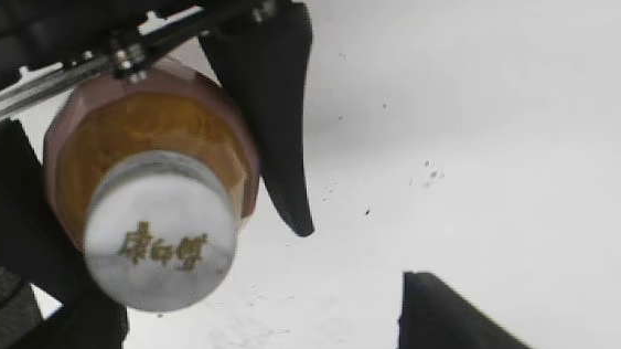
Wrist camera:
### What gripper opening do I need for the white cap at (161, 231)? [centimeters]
2.8 centimeters

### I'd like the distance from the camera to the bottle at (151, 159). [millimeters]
108 millimeters

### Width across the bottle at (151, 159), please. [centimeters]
5.5 centimeters

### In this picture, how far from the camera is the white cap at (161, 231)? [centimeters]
10.3 centimeters

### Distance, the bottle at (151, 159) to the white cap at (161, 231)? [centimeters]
1.5 centimeters

